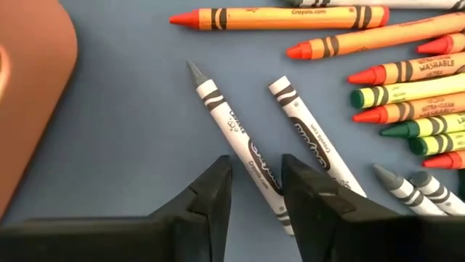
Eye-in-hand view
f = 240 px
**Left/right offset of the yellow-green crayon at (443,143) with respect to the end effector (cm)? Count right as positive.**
+8.1

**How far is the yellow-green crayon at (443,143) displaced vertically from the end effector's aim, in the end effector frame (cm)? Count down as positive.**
-1.4

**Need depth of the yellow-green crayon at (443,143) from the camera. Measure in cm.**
10.3

